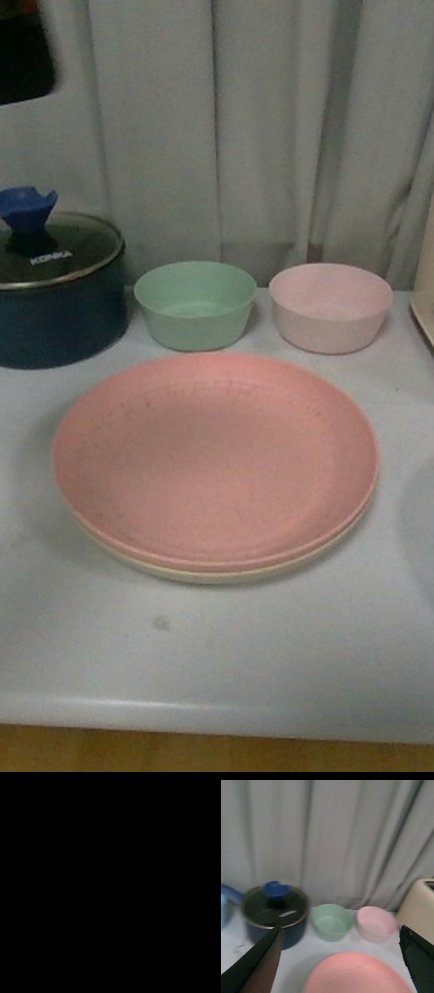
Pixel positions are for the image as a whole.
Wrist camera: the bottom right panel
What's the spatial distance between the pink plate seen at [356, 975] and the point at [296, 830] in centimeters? 35.7
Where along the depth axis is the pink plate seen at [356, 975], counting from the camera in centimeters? 40.0
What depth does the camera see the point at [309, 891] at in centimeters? 52.1
